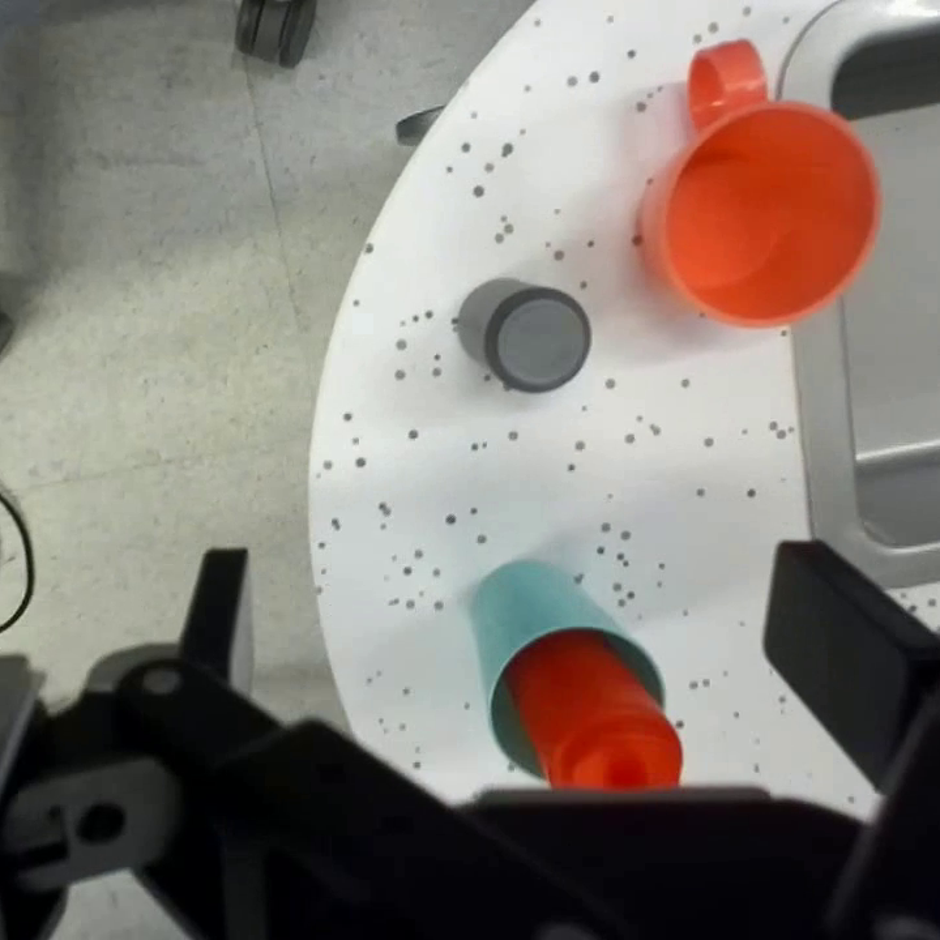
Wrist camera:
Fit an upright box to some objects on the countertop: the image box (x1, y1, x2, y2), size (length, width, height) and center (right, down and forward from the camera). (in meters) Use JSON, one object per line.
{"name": "orange mug", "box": [638, 40, 881, 328], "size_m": [0.065, 0.056, 0.040], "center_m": [0.072, -0.074, 0.277]}

